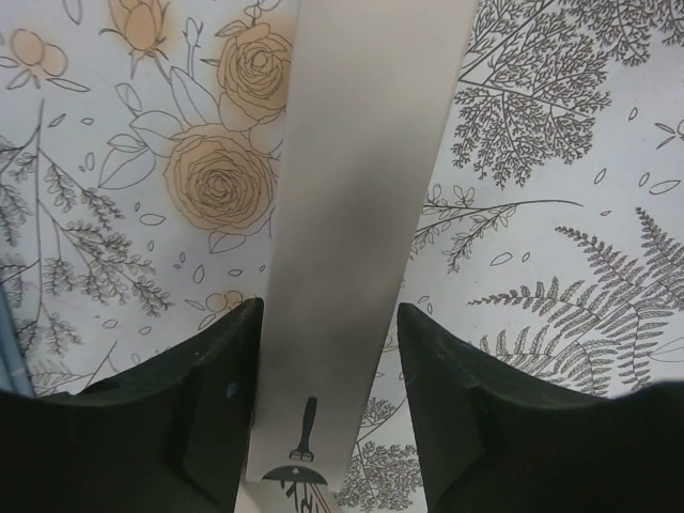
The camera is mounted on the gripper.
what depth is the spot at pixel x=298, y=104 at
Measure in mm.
93 mm.
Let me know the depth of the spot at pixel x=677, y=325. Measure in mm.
172 mm.
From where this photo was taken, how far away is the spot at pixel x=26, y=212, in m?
0.158 m.
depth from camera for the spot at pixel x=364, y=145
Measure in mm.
96 mm.
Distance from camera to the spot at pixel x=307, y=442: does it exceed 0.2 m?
Nope.
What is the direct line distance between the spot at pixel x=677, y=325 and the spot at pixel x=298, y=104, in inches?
7.1 in.
